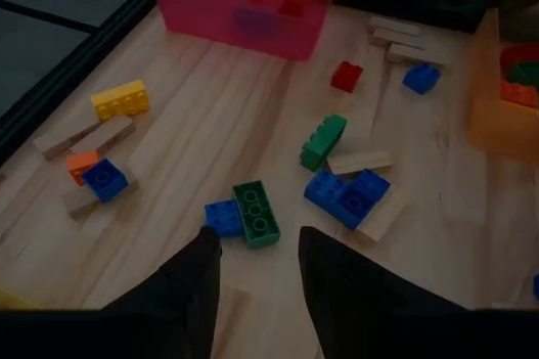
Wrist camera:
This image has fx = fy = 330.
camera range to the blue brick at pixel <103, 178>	331 millimetres
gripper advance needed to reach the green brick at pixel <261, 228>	194 millimetres
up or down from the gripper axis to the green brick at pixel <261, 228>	down
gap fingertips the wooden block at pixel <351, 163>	287 millimetres
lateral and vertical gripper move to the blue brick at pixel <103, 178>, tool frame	left 140 millimetres, down 50 millimetres
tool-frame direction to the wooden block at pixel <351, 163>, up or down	down
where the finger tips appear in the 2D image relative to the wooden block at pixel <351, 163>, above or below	below
